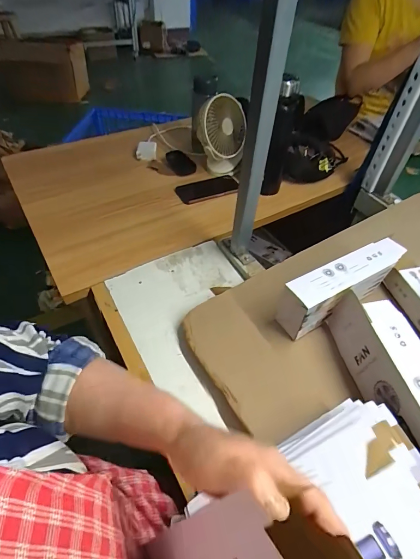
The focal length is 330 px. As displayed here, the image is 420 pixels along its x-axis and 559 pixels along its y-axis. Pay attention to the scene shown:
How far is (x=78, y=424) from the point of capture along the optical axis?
1.009ft

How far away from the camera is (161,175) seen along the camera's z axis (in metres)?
0.899

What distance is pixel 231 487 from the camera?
0.197 m

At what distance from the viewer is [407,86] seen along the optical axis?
0.650 meters

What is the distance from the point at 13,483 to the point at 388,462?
0.354 metres

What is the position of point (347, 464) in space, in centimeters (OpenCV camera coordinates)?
(15.2, 20.5, 36.2)

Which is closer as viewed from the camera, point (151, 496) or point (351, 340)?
point (151, 496)

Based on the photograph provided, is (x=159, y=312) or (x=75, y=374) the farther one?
(x=159, y=312)

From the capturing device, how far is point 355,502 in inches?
13.50

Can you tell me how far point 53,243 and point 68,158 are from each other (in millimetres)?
394

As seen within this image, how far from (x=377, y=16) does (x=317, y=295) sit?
3.324ft

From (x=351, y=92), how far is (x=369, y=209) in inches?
20.01

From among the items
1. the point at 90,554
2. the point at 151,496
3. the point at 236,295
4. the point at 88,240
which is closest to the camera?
the point at 90,554

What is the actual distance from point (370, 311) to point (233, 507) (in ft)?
1.141

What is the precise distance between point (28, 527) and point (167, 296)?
1.450 feet

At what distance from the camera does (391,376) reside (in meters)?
0.421

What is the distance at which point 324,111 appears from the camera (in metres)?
1.086

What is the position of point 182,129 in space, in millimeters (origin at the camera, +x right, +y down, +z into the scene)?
(-92, -499, 1090)

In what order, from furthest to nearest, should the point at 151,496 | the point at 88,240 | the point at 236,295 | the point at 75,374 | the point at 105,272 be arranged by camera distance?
the point at 88,240 → the point at 105,272 → the point at 236,295 → the point at 151,496 → the point at 75,374

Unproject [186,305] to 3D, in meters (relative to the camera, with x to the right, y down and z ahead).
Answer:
(-0.043, 0.049, 0.610)

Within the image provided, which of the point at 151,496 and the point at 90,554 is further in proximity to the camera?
the point at 151,496

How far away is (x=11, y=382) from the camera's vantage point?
0.835 feet

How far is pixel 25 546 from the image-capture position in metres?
0.188
